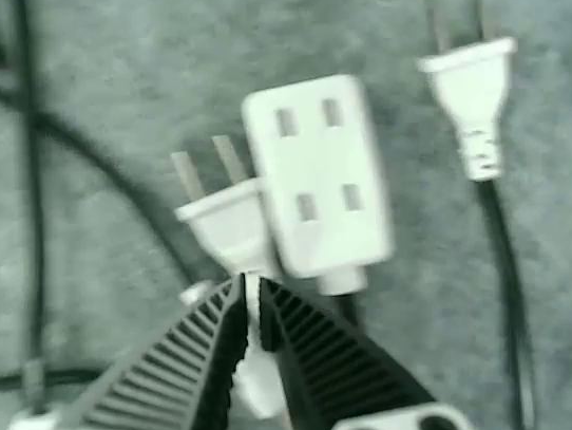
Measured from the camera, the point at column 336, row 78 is 11.3 cm away.
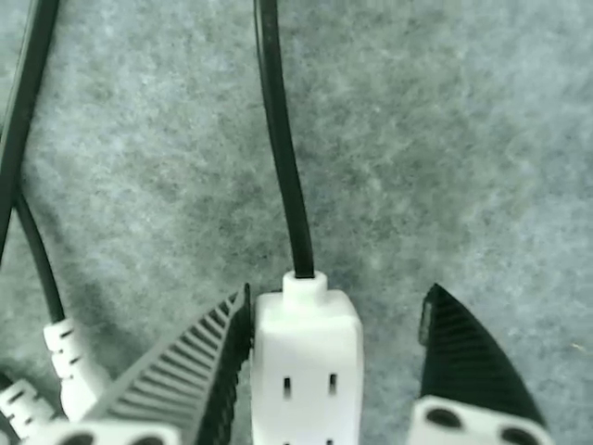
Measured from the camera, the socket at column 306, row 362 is 9.7 cm away.
